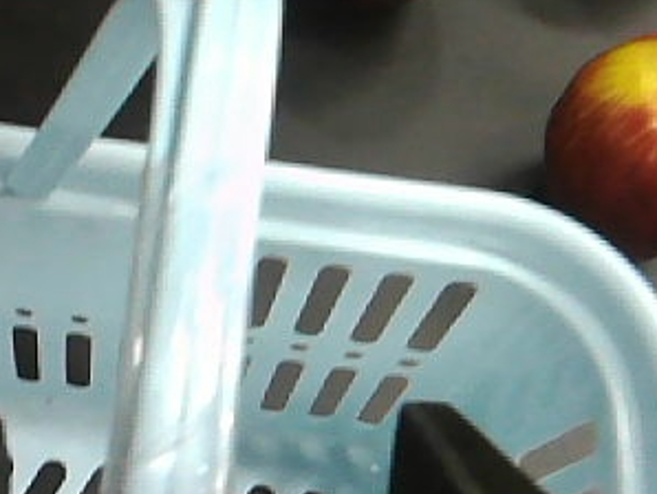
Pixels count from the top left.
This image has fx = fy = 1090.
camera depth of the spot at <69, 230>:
27.2 cm
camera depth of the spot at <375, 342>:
32.5 cm
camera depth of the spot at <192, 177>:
15.2 cm
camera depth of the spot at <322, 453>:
38.5 cm
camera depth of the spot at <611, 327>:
27.4 cm
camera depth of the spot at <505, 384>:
30.7 cm
